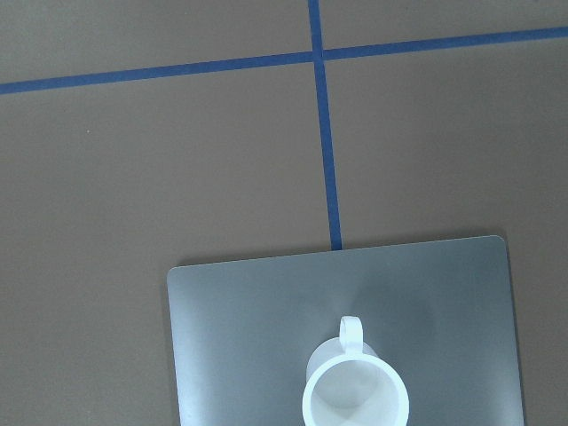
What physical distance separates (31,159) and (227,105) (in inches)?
7.78

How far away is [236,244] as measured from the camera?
0.39 meters

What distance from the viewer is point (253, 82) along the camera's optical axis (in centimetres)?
39.4

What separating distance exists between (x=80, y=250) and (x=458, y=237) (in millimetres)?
360

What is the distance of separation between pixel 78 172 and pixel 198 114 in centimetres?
12.9

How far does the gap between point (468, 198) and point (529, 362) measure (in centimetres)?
16.4

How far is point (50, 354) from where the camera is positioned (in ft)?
1.30

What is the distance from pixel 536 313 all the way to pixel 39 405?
48.2 centimetres

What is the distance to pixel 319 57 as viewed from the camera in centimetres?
39.2

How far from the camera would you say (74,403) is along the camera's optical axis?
39.5cm

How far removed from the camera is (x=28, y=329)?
0.40 m

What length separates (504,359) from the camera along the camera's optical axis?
38.0 cm

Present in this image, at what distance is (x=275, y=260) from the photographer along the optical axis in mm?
388

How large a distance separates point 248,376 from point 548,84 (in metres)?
0.39

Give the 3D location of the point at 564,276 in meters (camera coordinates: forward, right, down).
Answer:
(0.384, 0.263, 0.058)

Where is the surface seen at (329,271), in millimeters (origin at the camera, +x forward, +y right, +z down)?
(386, 43, 53)

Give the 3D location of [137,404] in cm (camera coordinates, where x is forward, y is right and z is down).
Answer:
(39.3, -14.0, 18.1)

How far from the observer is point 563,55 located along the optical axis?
38.6 cm
